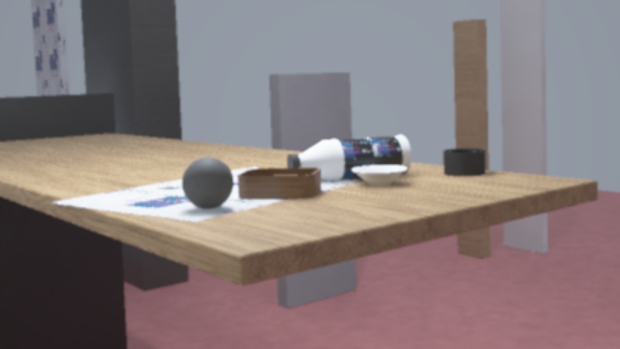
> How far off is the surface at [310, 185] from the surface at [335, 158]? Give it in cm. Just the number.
13.8
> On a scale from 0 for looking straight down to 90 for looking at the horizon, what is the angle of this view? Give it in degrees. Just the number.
82
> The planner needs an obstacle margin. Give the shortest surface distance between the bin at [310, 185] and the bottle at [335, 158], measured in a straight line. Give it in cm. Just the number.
3.7
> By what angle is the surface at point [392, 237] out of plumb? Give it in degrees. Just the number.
0
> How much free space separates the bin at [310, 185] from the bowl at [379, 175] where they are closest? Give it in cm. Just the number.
5.5
